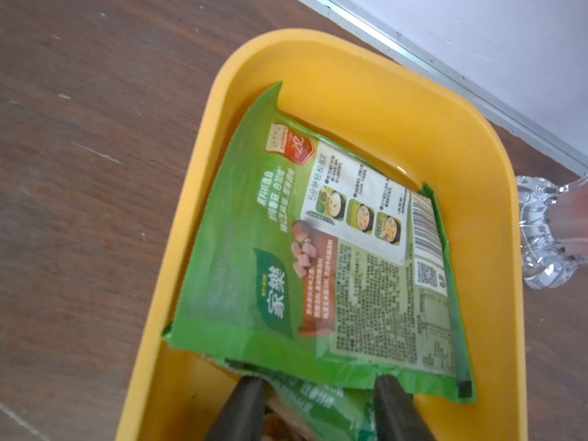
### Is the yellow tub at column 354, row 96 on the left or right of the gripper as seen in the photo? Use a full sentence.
Horizontally, the yellow tub is offset from the gripper to the right.

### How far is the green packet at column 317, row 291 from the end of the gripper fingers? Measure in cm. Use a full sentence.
The gap from the gripper tips to the green packet at column 317, row 291 is around 3.9 centimetres.

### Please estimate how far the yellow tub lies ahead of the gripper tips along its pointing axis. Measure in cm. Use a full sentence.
The forward distance from the fingertips along the gripper's pointing direction to the yellow tub is 10.6 centimetres.

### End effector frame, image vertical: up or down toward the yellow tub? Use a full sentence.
To face the yellow tub head-on, the arm should shift in its camera frame up.

